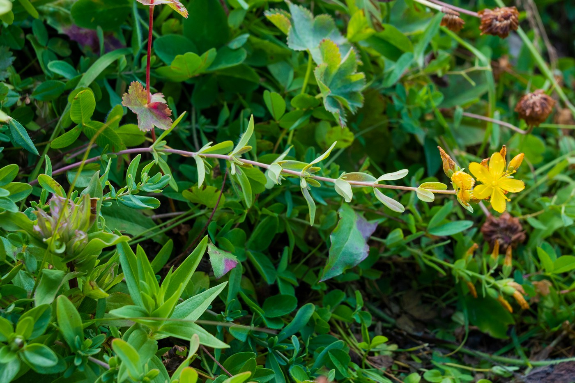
distance from camera to the yellow flower at 495,181?
About 8.1 inches from the camera.

What's the z-distance of the purple-tinged leaf at 348,242 from the camera?
The camera is 9.3 inches from the purple-tinged leaf at 348,242.

How far does the dried seed capsule at 499,21 lie from the point of view of this shot?
Maybe 10.7 inches.

